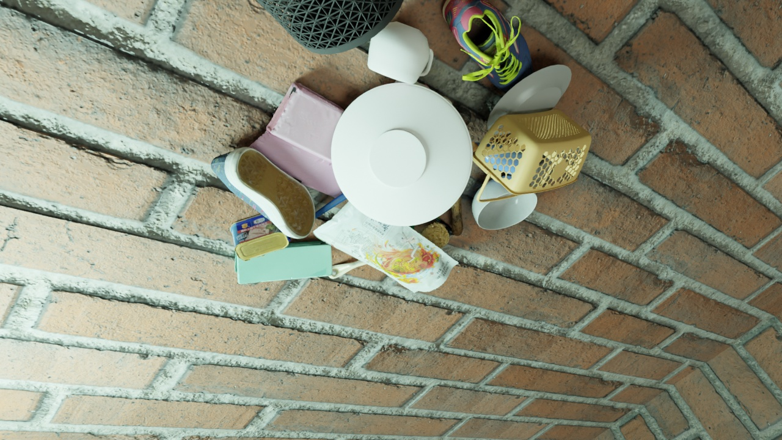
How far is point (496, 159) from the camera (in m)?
1.059
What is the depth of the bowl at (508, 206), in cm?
116.1
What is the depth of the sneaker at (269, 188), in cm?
96.7
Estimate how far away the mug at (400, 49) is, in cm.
84.6
